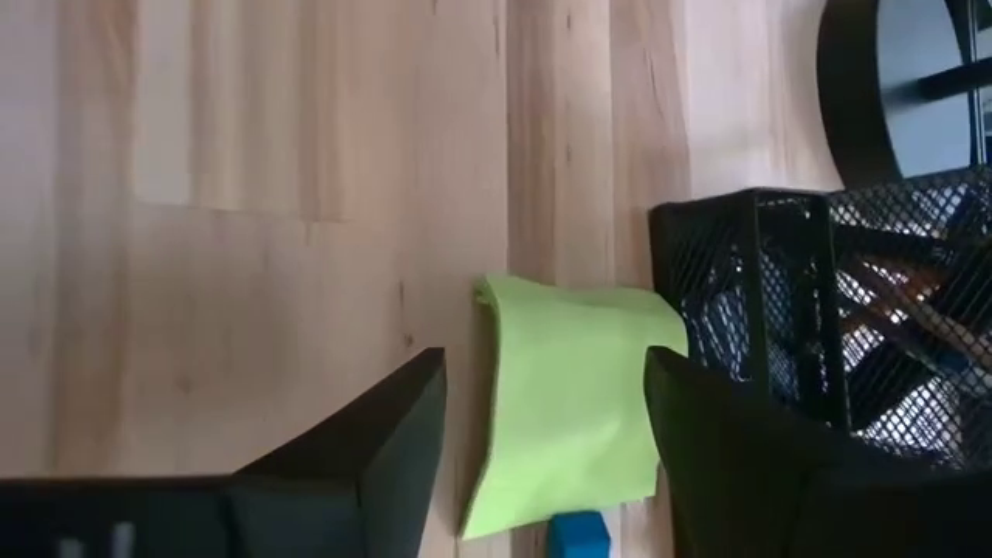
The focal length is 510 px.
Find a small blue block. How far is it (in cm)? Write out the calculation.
Position in the image: (577, 529)
Endpoints: (549, 534), (608, 534)
Apparent span = 608 - 549 = 59 px
True span ≈ 1.9 cm
Distance = focal length · true span / apparent span = 510 · 1.9 / 59 = 16.4 cm
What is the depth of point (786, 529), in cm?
6.2
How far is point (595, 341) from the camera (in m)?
0.15
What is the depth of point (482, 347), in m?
0.14
